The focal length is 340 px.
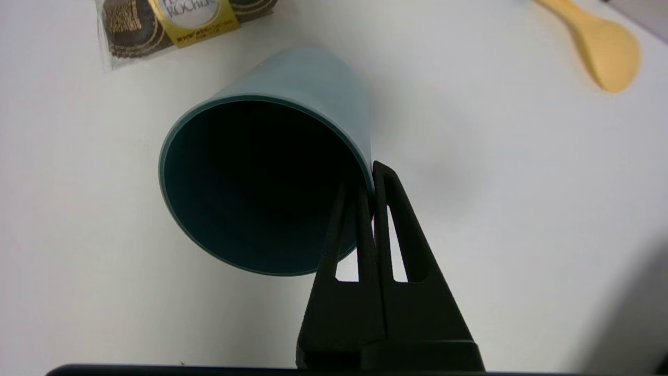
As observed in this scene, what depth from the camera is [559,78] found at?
279mm

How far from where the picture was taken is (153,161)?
24.5cm

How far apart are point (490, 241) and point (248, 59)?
9.30 inches

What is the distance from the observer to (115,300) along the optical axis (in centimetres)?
24.4

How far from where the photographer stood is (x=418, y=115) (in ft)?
0.874

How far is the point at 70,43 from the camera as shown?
0.778 feet

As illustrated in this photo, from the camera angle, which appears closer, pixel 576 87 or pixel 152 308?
pixel 152 308

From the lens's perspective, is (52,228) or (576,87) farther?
(576,87)

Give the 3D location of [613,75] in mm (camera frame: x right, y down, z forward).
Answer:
(230, -97, 280)

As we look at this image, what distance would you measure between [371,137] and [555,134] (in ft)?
0.511

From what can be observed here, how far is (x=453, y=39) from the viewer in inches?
10.59

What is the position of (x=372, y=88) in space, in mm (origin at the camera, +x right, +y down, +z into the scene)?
(28, -80, 262)

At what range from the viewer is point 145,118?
24.4cm

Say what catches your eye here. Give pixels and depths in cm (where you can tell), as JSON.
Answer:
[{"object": "cup", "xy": [308, 78]}, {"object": "wooden spoon", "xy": [600, 44], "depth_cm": 27.6}]

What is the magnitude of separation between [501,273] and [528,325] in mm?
51

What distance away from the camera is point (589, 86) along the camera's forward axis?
11.10 inches
